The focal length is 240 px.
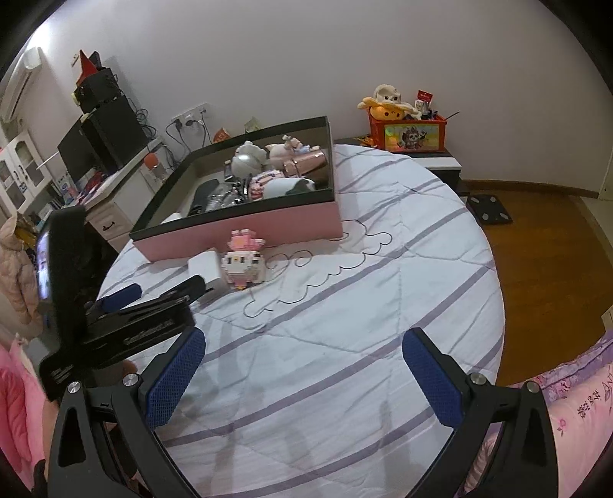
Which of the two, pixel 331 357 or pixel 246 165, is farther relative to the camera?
pixel 246 165

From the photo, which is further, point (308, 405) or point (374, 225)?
point (374, 225)

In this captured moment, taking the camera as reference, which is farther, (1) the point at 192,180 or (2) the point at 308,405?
(1) the point at 192,180

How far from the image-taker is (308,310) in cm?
19.9

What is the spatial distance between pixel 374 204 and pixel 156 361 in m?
0.255

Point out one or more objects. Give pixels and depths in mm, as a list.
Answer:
- orange toy box (408, 132): 809 mm
- white block (205, 266): 239 mm

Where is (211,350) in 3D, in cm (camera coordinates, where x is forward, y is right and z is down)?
(19.5, -8.3, 8.0)

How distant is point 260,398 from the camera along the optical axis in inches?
6.21

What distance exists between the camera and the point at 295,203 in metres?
0.216

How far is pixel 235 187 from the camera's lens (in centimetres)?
30.2

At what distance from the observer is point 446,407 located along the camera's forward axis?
62 mm

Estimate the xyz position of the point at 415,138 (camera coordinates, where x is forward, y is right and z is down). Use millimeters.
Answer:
(826, 482, -529)

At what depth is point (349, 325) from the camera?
7.10 inches

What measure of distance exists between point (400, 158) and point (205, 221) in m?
0.287

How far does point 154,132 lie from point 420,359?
1559mm

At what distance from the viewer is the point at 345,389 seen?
0.490 ft

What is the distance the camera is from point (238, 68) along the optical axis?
80.8 cm

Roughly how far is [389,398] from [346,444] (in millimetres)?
44
